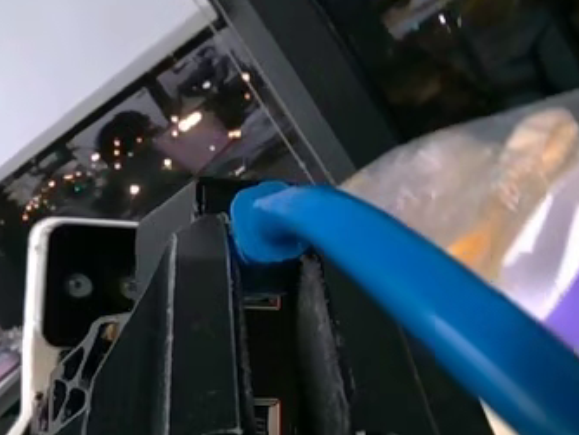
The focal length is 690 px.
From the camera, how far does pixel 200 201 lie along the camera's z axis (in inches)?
5.12

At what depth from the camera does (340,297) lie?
7.2cm

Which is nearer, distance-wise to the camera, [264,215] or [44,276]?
[264,215]

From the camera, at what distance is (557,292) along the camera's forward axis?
348mm

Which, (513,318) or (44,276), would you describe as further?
(44,276)

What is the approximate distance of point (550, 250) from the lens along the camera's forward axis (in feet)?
1.192

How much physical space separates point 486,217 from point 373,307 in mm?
480

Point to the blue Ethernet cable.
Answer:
(489, 337)

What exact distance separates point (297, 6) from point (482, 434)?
1042mm

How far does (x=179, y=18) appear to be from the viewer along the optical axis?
0.992 m

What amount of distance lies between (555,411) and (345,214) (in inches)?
0.89

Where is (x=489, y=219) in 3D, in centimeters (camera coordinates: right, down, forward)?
(14.6, 0.1, 52.6)

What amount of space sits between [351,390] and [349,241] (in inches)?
0.61

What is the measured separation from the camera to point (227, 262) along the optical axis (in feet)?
0.251

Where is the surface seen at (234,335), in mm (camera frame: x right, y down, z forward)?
(-5, 11, 67)

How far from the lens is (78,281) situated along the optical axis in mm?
214

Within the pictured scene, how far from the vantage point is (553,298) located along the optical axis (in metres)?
0.347
